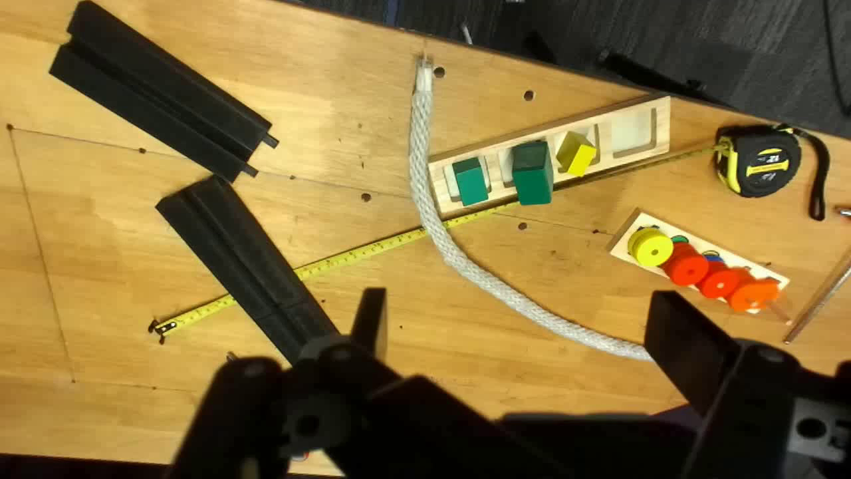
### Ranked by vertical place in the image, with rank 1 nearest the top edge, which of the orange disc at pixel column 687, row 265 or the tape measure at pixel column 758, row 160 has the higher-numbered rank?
the orange disc

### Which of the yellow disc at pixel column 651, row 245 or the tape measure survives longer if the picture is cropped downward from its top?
the yellow disc

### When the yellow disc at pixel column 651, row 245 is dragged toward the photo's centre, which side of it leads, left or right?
left

